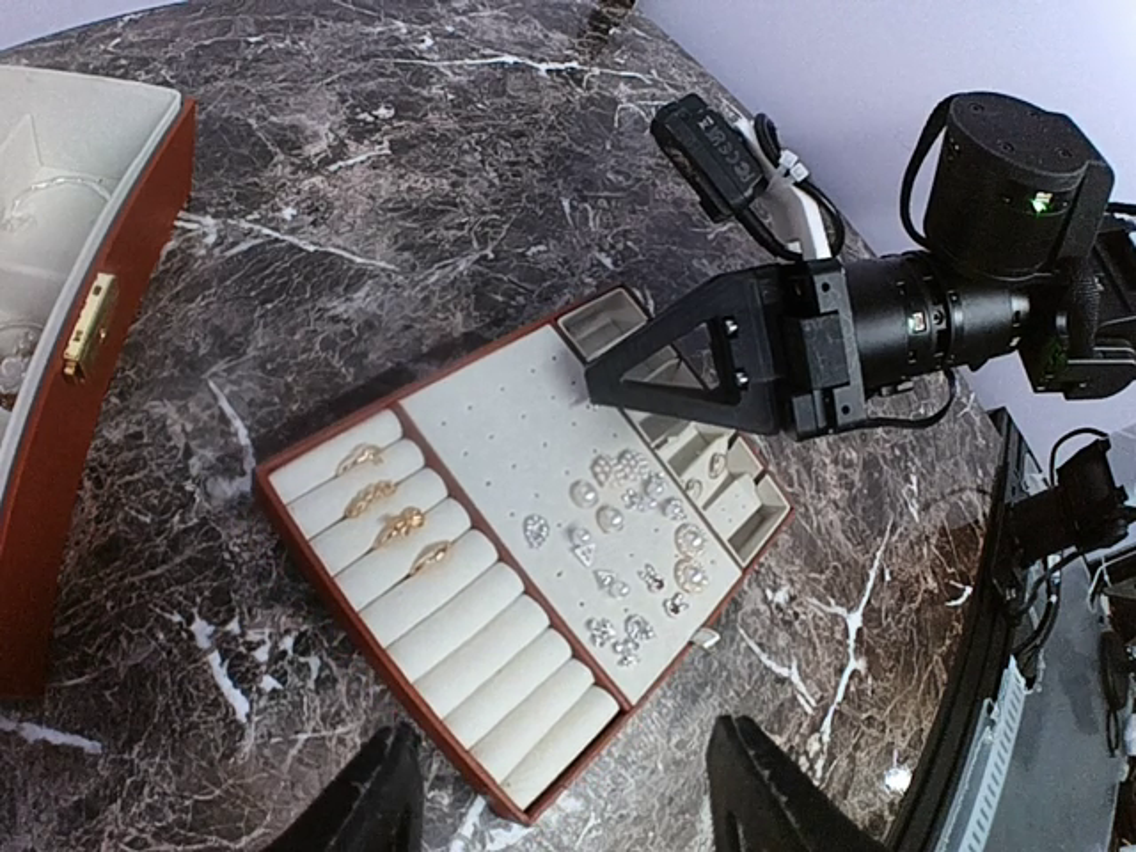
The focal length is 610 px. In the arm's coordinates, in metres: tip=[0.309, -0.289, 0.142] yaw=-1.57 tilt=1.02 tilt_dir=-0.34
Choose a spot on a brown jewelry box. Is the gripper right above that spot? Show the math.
Brown jewelry box: pixel (322, 577)
Going straight down, the gripper lands at: (394, 740)
Gap right in the picture ~ -0.033 m
Gap up in the picture ~ 0.051 m
Picture right, in the arm's axes = (cos(yaw), sin(yaw)) = (cos(-1.57), sin(-1.57)) = (0.001, -1.000)
Picture up, in the arm's axes = (-sin(yaw), cos(yaw)) = (1.000, 0.001)
Move = gap right * picture right + gap up * picture up = -0.033 * (0.001, -1.000) + 0.051 * (1.000, 0.001) = (0.051, 0.033) m
Target = tip + move = (0.309, -0.289) + (0.051, 0.033) = (0.360, -0.256) m
Length of the move = sqrt(0.051**2 + 0.033**2) = 0.061 m
Lined up (within 0.02 m)? 0.061 >= 0.02, so no
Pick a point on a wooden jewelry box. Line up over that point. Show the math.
Wooden jewelry box: pixel (522, 545)
Going straight down, the gripper lands at: (394, 740)
Gap right in the picture ~ 0.039 m
Gap up in the picture ~ 0.074 m
Picture right, in the arm's axes = (cos(yaw), sin(yaw)) = (cos(-1.57), sin(-1.57)) = (0.001, -1.000)
Picture up, in the arm's axes = (-sin(yaw), cos(yaw)) = (1.000, 0.001)
Move = gap right * picture right + gap up * picture up = 0.039 * (0.001, -1.000) + 0.074 * (1.000, 0.001) = (0.074, -0.039) m
Target = tip + move = (0.309, -0.289) + (0.074, -0.039) = (0.383, -0.328) m
Length of the move = sqrt(0.074**2 + (-0.039)**2) = 0.084 m
Lined up before the move (within 0.02 m)? 0.084 >= 0.02, so no
